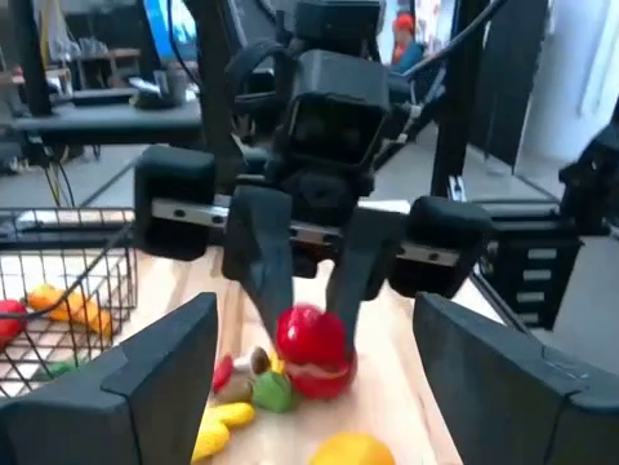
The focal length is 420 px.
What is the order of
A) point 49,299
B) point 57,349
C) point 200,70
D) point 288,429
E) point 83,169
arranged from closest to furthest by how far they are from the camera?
point 288,429 < point 57,349 < point 49,299 < point 200,70 < point 83,169

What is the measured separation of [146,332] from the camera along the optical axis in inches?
3.10

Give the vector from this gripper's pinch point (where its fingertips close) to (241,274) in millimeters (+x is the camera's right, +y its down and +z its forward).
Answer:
(-37, 2, 104)

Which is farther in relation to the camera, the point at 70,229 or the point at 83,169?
the point at 83,169

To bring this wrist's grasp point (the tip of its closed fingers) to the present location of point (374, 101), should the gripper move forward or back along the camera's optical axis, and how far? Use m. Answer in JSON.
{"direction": "forward", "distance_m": 0.085}

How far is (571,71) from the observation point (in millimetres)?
3545

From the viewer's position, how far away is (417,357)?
0.446 meters

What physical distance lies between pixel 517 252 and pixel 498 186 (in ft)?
9.613

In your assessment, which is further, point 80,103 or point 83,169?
point 83,169

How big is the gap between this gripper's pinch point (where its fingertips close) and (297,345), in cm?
4.3

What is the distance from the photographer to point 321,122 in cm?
20.4

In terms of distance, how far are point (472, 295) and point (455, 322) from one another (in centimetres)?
50.4

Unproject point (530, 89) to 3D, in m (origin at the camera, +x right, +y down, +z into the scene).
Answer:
(1.789, -1.159, 3.518)

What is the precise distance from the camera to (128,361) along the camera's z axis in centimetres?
6.7

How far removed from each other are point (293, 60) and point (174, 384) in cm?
21.3

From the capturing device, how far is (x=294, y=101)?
0.197 m

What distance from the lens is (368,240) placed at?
0.201 metres

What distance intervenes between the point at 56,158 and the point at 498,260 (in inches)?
40.77

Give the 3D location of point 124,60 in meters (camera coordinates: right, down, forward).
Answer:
(-2.178, -2.024, 4.752)

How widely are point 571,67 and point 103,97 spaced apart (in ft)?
12.312

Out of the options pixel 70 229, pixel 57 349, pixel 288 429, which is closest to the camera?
pixel 288 429

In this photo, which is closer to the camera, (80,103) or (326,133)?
(326,133)

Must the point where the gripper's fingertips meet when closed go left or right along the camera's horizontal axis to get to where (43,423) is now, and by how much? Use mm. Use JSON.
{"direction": "left", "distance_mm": 29}

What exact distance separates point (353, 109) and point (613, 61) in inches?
160.97

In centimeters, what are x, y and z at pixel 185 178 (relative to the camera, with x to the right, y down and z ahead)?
(-6.2, -2.6, 20.2)

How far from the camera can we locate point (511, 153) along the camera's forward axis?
375.3cm

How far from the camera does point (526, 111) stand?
359.5 cm
